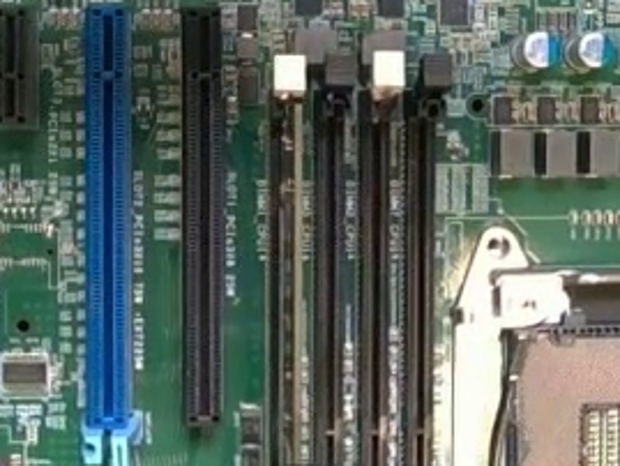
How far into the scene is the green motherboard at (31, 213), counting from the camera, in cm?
20.1 cm.

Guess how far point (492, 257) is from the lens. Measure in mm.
215 mm.

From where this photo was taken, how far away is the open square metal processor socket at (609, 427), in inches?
8.7 in.

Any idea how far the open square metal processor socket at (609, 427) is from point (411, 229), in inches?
2.6 in.

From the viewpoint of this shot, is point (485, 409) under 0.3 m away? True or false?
True.

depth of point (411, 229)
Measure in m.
0.211 m.

